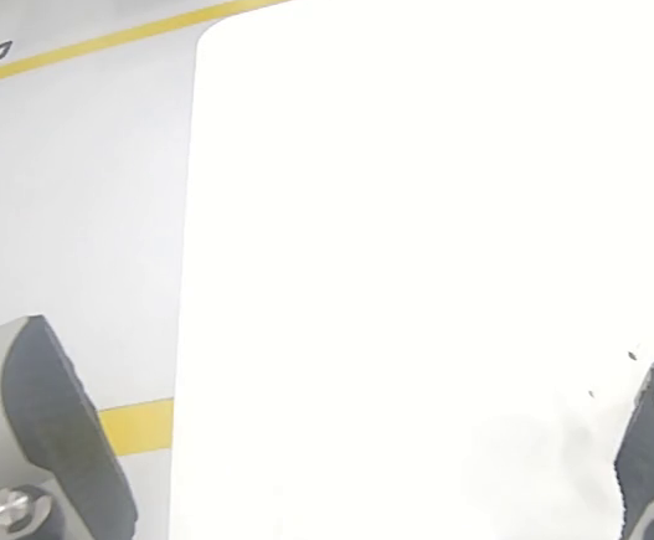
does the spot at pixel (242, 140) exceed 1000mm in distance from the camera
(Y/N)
N.

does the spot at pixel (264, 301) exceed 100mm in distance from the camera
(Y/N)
Y.

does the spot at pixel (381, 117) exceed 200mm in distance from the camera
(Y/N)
Y.

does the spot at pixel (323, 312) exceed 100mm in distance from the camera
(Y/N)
Y.

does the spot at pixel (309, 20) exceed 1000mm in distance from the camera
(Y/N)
N.

